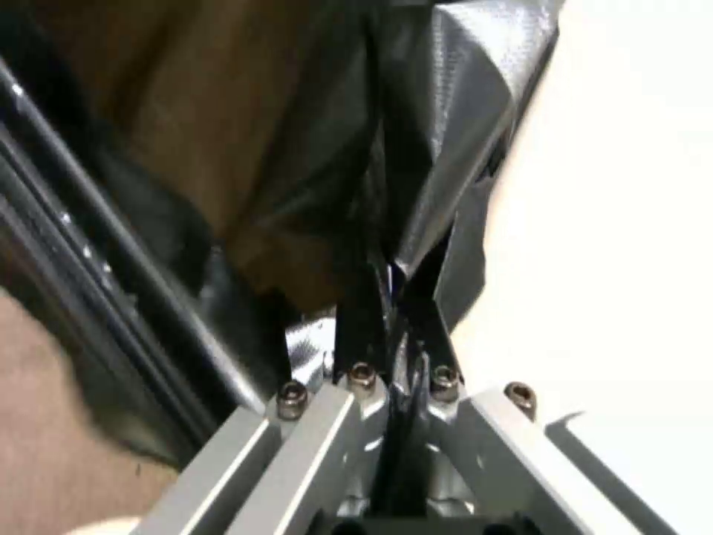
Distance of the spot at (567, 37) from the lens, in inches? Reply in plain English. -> Along the camera's viewing axis, the spot at (567, 37) is 15.3 inches out.
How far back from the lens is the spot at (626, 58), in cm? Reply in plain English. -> Looking through the camera, the spot at (626, 58) is about 36.1 centimeters away.
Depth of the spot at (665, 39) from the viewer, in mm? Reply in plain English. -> Relative to the camera, the spot at (665, 39) sits at a depth of 352 millimeters.
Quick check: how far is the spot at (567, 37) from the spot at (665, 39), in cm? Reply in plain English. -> The 3D distance between the spot at (567, 37) and the spot at (665, 39) comes to 8.6 centimeters.
